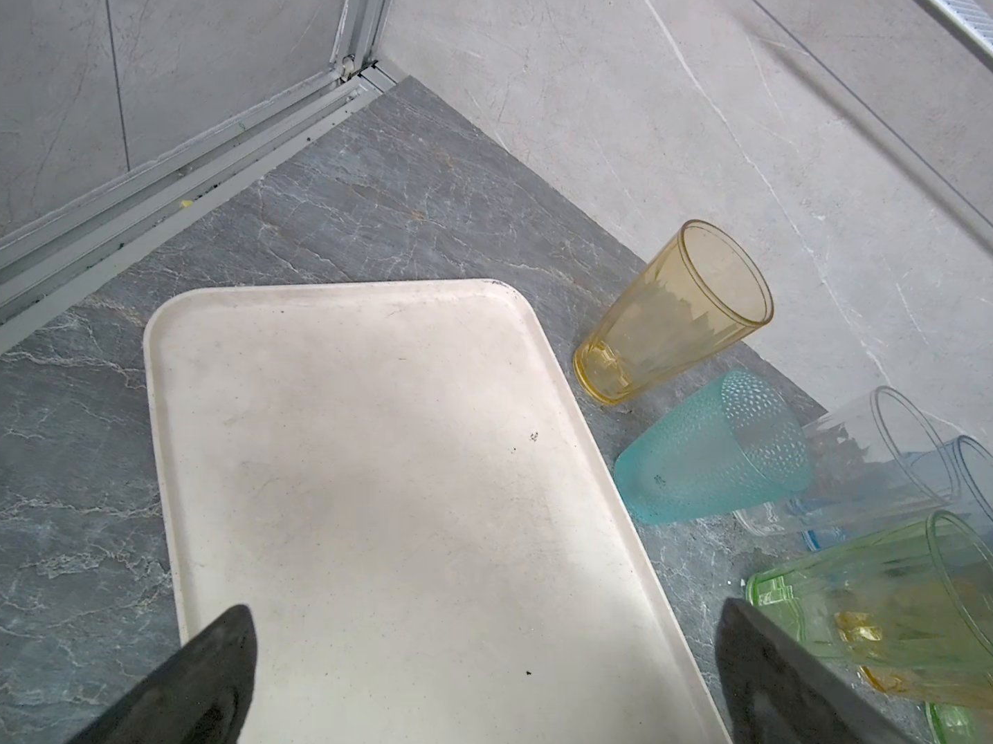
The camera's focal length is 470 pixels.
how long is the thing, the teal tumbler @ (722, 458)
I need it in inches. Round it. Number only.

5

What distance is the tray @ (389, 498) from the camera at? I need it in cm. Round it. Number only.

28

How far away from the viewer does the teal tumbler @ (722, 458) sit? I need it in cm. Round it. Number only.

28

